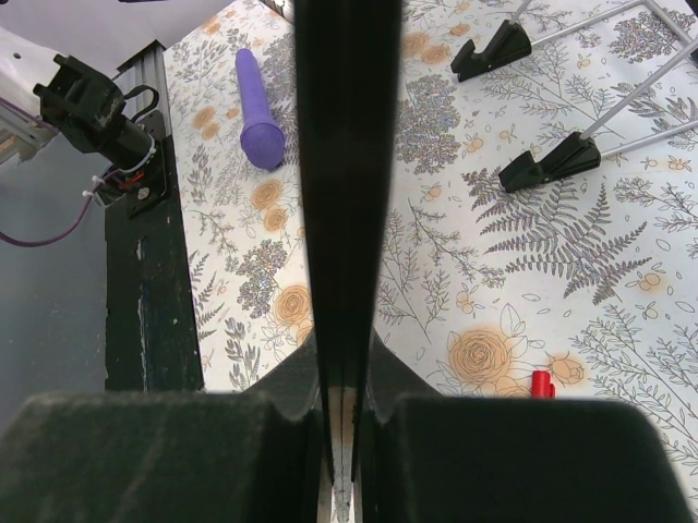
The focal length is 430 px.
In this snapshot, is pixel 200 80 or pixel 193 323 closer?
pixel 193 323

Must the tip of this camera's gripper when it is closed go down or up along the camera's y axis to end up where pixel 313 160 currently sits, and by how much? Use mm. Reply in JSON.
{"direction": "up", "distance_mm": 30}

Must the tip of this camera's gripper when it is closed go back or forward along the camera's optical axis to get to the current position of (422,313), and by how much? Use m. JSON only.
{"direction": "forward", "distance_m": 0.189}

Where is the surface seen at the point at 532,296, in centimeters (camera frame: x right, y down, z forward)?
(13.2, 2.2, 30.8)

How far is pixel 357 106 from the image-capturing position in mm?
42

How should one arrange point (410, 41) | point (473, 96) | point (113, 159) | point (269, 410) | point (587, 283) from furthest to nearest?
1. point (113, 159)
2. point (410, 41)
3. point (473, 96)
4. point (587, 283)
5. point (269, 410)

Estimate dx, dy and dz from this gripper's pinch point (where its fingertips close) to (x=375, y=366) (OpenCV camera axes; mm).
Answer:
(7, 3, -55)

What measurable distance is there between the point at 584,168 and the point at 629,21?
16.6 centimetres

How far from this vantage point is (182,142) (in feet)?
1.960

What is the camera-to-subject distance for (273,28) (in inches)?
24.85

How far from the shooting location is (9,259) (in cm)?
66.4

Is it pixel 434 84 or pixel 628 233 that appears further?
pixel 434 84

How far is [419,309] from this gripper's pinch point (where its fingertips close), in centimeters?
20.0

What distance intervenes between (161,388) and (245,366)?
0.099 meters

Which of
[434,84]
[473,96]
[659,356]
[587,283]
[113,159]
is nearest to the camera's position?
[659,356]

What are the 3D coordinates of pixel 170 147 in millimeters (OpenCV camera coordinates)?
(-253, -169, 604)

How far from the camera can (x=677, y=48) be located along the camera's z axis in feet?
1.136

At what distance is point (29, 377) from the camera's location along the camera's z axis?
0.513 m

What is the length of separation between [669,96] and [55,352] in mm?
678

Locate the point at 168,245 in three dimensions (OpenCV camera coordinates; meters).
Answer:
(-0.216, -0.025, 0.509)

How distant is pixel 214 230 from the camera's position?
486mm

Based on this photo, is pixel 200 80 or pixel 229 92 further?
pixel 200 80

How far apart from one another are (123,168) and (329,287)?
0.624m

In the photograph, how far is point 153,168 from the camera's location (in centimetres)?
58.8

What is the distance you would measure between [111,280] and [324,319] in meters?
0.549

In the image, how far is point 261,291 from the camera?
1.369ft

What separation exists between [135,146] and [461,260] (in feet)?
1.531
